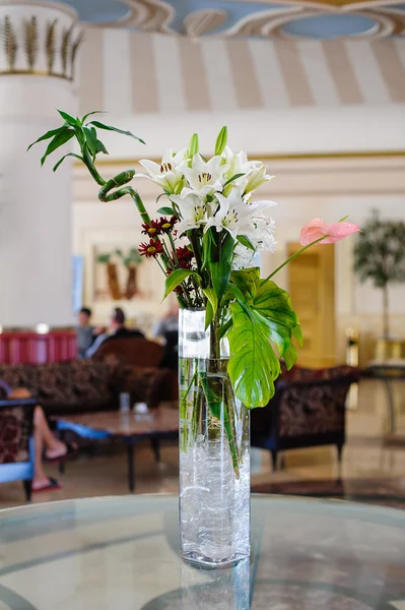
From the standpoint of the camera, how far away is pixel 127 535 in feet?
6.98

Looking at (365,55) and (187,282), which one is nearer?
(187,282)

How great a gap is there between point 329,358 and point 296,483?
9.65 metres

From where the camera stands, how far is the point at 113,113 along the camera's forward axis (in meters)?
11.5

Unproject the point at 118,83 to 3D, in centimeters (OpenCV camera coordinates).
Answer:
(-102, -266, 1122)

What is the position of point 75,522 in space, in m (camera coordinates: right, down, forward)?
(-0.31, 0.52, 2.24)

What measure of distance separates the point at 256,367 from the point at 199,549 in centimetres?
40

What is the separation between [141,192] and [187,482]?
1289 centimetres

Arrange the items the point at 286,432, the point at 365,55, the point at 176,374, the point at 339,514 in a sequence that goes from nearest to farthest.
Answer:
1. the point at 339,514
2. the point at 286,432
3. the point at 176,374
4. the point at 365,55

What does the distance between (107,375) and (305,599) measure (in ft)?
21.4

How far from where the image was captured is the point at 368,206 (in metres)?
15.3

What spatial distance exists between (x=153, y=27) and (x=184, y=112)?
2.50 metres

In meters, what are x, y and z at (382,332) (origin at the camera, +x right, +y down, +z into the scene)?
(2.97, 0.46, 15.38)

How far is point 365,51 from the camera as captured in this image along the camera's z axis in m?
11.7

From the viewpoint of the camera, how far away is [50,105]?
809 centimetres

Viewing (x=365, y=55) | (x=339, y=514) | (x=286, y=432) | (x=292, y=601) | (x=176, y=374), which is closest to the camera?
(x=292, y=601)

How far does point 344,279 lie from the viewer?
15.4 metres

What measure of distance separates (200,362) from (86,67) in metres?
10.2

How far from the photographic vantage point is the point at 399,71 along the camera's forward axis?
11.4 m

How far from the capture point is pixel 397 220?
15.2 metres

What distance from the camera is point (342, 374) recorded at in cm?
743

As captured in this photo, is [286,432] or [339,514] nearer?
[339,514]

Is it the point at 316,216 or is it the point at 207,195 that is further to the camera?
the point at 316,216
